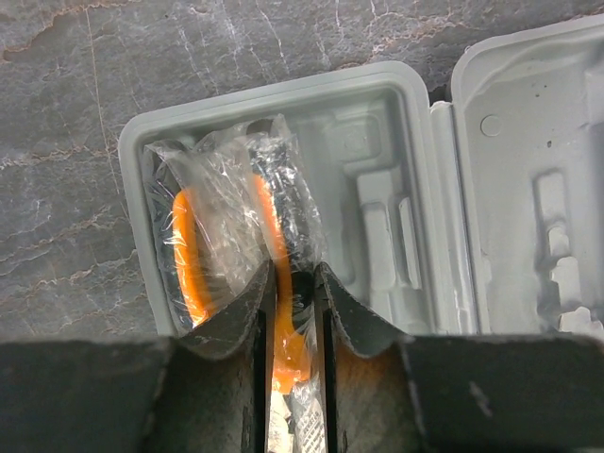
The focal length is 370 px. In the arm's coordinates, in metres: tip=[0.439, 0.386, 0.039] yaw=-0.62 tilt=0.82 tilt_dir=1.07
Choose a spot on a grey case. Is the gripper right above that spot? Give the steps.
Grey case: pixel (462, 212)
Where the gripper would land: (295, 271)
Error right in the image ≈ 0.065 m
Error up in the image ≈ 0.023 m
Image right, in the arm's axes = (cos(yaw), sin(yaw)) = (cos(-0.62), sin(-0.62)) = (0.814, -0.581)
Image up, in the arm's axes = (-sin(yaw), cos(yaw)) = (0.581, 0.814)
Move = error right * image right + error up * image up = 0.065 * (0.814, -0.581) + 0.023 * (0.581, 0.814) = (0.066, -0.019) m
Goal = tip + move = (0.439, 0.386) + (0.066, -0.019) = (0.505, 0.367) m
Distance to move = sqrt(0.066^2 + (-0.019)^2) = 0.069 m
Lined up (within 0.02 m)? 0.069 >= 0.02, so no
